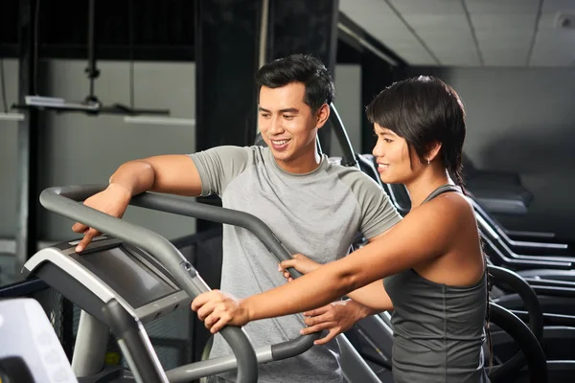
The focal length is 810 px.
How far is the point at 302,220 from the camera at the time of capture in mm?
1781

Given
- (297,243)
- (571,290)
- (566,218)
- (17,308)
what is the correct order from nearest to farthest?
1. (17,308)
2. (297,243)
3. (571,290)
4. (566,218)

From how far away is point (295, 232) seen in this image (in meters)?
1.78

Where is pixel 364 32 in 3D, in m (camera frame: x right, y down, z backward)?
(0.76, -1.56, -7.92)

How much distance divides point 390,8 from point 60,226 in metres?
6.60

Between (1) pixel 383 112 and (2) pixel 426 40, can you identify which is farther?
(2) pixel 426 40

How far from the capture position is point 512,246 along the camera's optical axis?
5812mm

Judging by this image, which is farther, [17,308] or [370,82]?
[370,82]

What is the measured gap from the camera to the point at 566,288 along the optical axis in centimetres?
386

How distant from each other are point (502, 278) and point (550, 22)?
4.78 metres

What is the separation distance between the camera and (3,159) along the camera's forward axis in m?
11.6

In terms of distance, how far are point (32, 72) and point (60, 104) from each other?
9.29ft

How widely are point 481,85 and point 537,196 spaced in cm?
136

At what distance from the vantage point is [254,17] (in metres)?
4.11

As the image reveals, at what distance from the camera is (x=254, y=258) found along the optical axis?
1784mm

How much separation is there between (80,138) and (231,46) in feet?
25.9

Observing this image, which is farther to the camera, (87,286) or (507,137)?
(507,137)

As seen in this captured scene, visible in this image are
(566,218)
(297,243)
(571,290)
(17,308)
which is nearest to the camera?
(17,308)

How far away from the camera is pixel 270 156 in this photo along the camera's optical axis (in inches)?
74.4

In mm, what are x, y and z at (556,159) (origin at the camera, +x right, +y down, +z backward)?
(2926, -349, -8797)

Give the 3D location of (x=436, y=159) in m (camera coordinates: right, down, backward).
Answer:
(0.29, -0.06, -1.56)

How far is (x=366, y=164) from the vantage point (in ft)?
11.8

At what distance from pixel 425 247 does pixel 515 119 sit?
7.79 m
